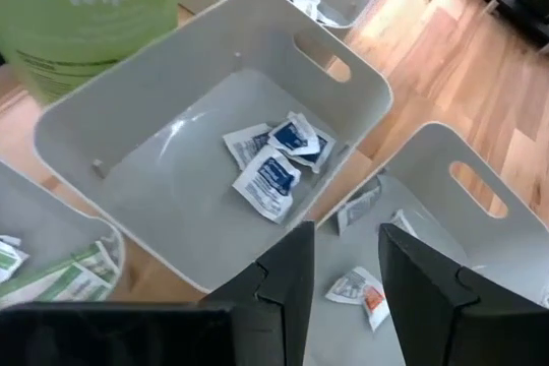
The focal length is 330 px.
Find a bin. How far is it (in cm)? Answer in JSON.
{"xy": [128, 136], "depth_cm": 23.0}
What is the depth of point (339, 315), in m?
0.248
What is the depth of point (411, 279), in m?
0.079
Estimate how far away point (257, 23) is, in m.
0.263
